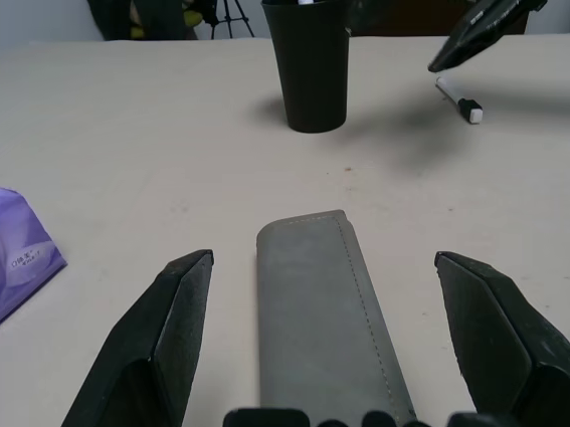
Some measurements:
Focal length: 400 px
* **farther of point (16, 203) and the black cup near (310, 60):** black cup near (310, 60)
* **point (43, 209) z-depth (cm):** 33.3
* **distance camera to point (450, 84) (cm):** 42.9
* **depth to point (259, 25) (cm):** 231.7
